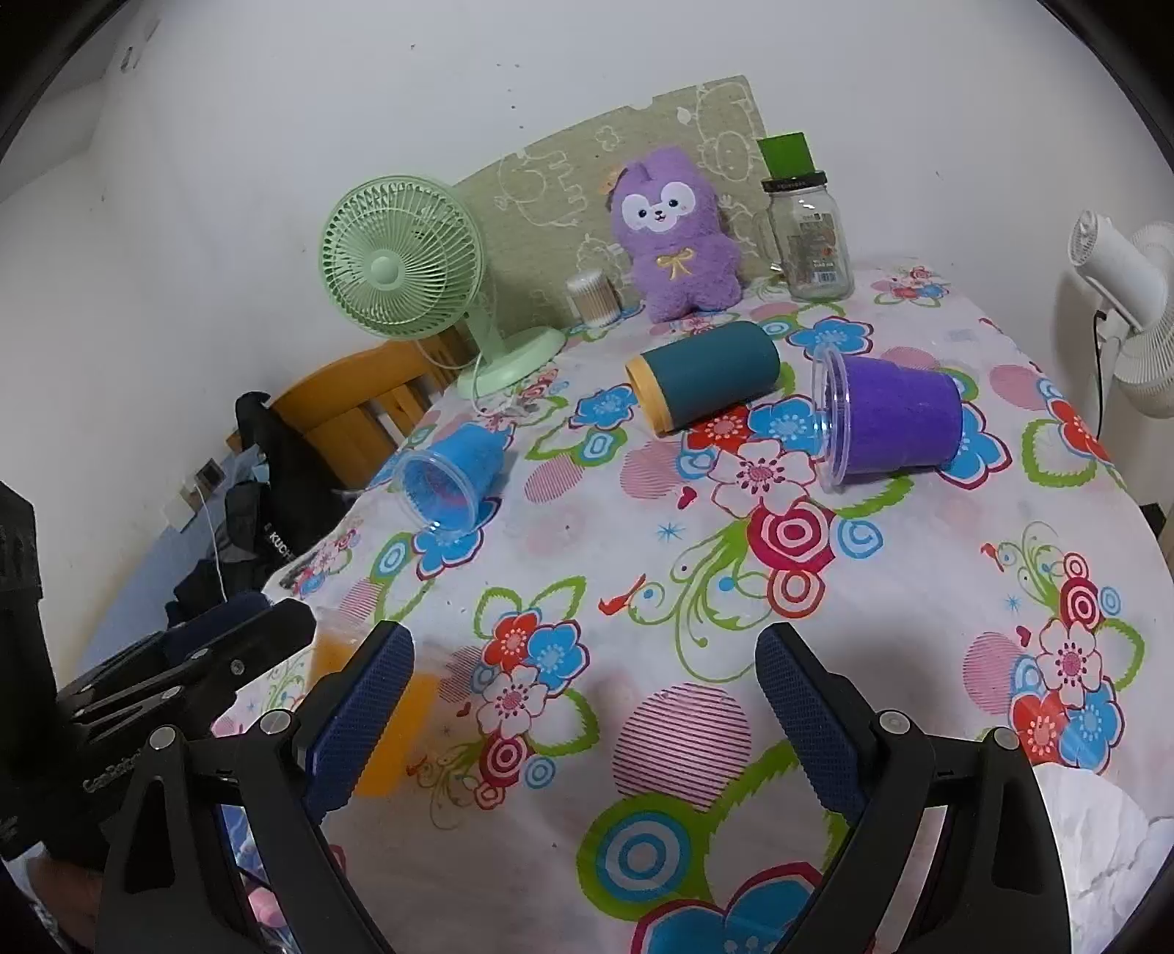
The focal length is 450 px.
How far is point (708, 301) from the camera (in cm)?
47.6
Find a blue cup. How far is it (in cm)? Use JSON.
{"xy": [454, 459], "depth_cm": 32.5}
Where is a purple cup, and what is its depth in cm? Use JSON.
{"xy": [882, 415], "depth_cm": 17.9}
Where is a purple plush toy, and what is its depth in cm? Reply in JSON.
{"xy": [666, 223], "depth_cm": 43.8}
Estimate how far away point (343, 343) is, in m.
0.77
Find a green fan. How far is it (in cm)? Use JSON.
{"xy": [401, 246], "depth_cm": 41.4}
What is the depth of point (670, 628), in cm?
21.0
